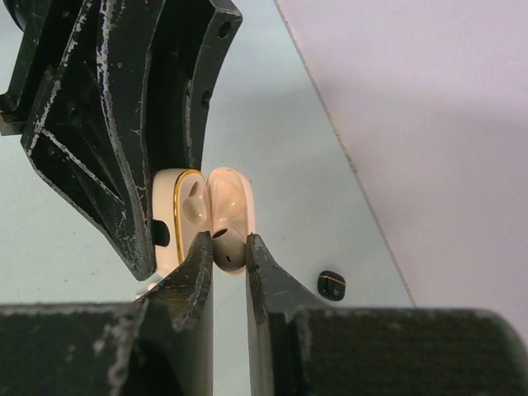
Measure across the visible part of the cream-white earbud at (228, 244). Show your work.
Actual span: about 1.7 cm
Endpoints: (228, 228), (228, 271)
Span in the image = 271 - 228 = 43 px
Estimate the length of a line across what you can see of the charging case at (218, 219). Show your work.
Actual span: about 4.4 cm
Endpoints: (155, 223), (255, 217)
Span in the image = sqrt((255 - 155)^2 + (223 - 217)^2) = 100 px
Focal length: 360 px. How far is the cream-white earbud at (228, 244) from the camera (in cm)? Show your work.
Depth = focal length * actual span / span in the image = 360 * 1.7 / 43 = 14.2 cm
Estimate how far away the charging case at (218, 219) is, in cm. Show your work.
Depth = focal length * actual span / span in the image = 360 * 4.4 / 100 = 15.8 cm
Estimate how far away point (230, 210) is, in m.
0.159
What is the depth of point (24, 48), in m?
0.143
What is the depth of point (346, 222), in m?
0.658
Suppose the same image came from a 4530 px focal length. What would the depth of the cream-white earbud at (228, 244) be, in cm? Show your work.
Depth = focal length * actual span / span in the image = 4530 * 1.7 / 43 = 179.1 cm
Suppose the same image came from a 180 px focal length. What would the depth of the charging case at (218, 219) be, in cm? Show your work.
Depth = focal length * actual span / span in the image = 180 * 4.4 / 100 = 7.9 cm
